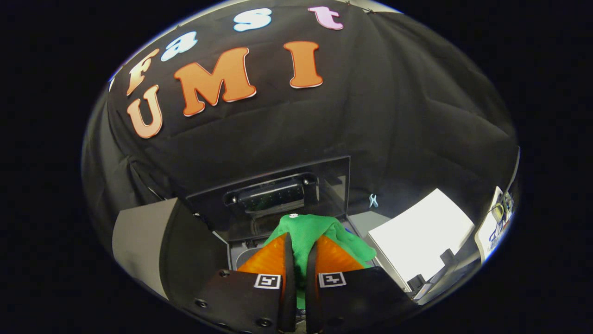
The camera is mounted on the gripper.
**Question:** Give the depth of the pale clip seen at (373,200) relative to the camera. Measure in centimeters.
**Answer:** Roughly 124.4 centimeters

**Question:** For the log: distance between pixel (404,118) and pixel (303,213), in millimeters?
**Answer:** Roughly 870 millimeters

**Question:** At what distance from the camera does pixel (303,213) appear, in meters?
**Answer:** Roughly 0.376 meters

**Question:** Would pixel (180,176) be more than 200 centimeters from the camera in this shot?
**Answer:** No

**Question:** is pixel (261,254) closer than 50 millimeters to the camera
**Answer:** No

